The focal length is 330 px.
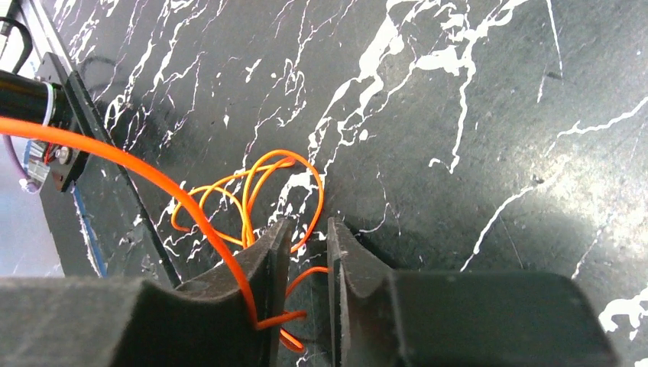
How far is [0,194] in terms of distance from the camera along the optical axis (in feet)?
1.461

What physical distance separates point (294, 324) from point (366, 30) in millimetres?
147

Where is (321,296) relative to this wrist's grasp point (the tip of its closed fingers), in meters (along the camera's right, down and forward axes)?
(0.006, 0.033, 0.005)

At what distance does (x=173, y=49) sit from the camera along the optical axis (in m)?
0.254

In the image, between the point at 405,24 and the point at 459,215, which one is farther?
the point at 405,24

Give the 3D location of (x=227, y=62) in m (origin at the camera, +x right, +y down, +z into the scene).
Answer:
(-0.063, -0.081, 0.215)

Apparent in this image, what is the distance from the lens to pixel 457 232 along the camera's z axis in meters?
0.126

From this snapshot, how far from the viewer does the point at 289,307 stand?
16.3 centimetres

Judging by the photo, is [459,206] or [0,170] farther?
[0,170]

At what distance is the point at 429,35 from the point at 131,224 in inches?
9.73

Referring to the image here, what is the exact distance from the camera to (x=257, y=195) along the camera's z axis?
18.5cm

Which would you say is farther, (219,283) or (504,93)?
(504,93)

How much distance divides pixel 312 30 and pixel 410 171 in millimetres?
98

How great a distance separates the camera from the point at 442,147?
133 millimetres

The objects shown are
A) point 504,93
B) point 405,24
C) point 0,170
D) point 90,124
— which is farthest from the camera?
point 0,170

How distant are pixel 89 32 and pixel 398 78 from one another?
1.211 feet

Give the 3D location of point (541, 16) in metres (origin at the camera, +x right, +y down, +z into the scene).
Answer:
(0.079, -0.062, 0.120)

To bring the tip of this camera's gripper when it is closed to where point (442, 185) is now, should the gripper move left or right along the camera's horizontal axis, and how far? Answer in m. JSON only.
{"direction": "right", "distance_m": 0.055}

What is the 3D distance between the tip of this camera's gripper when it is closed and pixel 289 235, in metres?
0.009

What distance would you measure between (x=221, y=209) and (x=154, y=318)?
0.526 ft

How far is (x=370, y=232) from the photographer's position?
14.5 centimetres

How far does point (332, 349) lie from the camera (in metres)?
0.147

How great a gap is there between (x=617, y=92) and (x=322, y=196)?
0.378 feet

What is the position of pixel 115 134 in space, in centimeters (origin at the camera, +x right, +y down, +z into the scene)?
(-18.3, -4.6, 28.7)

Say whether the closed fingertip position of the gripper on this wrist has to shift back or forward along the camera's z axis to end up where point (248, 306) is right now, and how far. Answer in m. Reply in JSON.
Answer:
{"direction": "back", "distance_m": 0.064}

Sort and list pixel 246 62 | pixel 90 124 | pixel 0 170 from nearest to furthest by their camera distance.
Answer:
pixel 246 62 → pixel 90 124 → pixel 0 170

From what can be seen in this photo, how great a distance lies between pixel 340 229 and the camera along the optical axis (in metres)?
0.132
